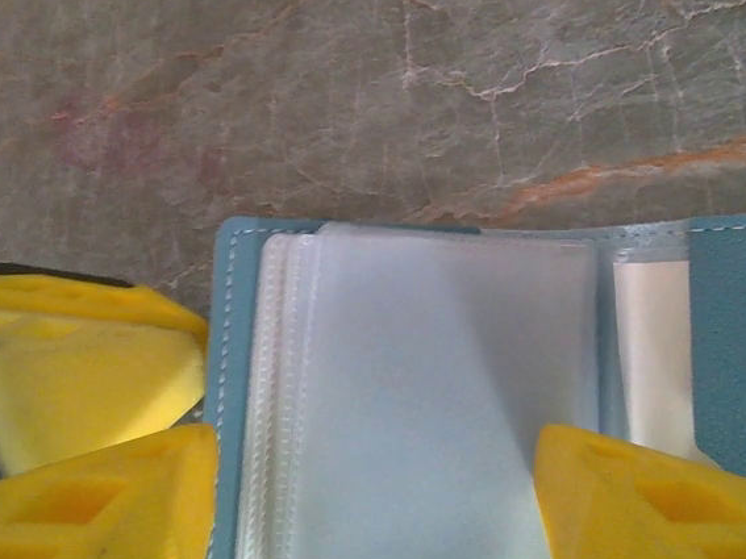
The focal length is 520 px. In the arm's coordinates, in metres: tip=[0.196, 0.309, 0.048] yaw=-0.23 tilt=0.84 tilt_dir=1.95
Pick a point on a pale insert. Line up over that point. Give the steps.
Pale insert: at (647, 340)
Going straight down, the gripper lands at: (404, 442)
Error right in the picture: about 0.043 m
Error up in the picture: about 0.020 m
Picture right, in the arm's axes = (cos(yaw), sin(yaw)) = (cos(-0.23), sin(-0.23)) = (0.974, -0.228)
Picture up, in the arm's axes = (-sin(yaw), cos(yaw)) = (0.228, 0.974)
Move = error right * picture right + error up * picture up = 0.043 * (0.974, -0.228) + 0.020 * (0.228, 0.974) = (0.046, 0.010) m
Target = tip + move = (0.196, 0.309) + (0.046, 0.010) = (0.242, 0.319) m
Distance to move = sqrt(0.046^2 + 0.010^2) = 0.047 m
Lined up before moving (within 0.02 m)? 0.047 >= 0.02, so no
